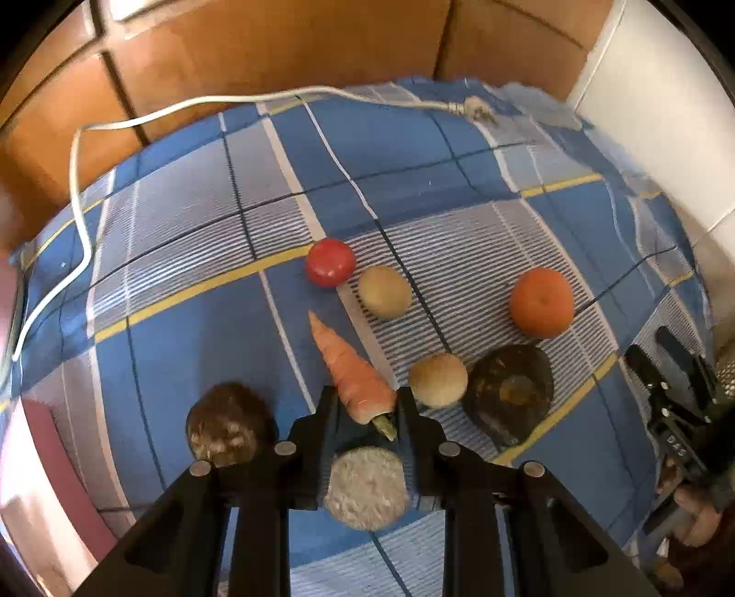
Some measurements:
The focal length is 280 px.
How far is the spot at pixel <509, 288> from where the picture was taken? 16.3 cm.
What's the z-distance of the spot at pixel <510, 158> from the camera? 19.3 cm.
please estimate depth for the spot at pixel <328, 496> 9.3 cm.
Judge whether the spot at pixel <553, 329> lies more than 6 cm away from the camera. Yes.
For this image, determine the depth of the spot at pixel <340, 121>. 19.2 cm.
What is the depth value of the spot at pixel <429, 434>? 8.3 cm.
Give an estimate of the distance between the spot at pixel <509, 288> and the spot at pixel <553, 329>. 4.4 cm.
